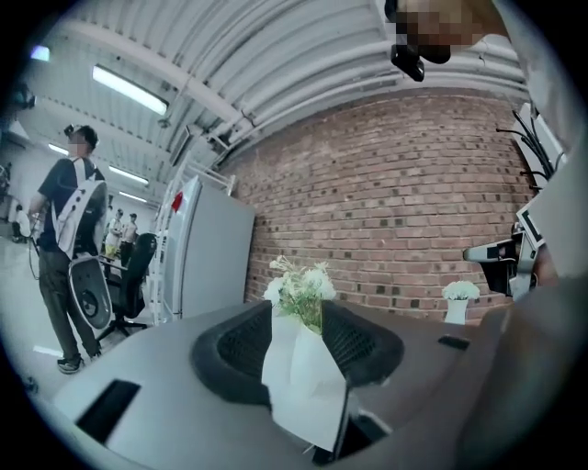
the spot at (176, 214) camera distance (cm) = 78.7
the spot at (403, 171) camera distance (cm) = 64.3
the spot at (359, 225) camera distance (cm) = 73.7
the spot at (209, 296) camera distance (cm) = 77.0
the spot at (187, 268) camera distance (cm) = 67.6
the spot at (166, 263) camera distance (cm) = 76.9
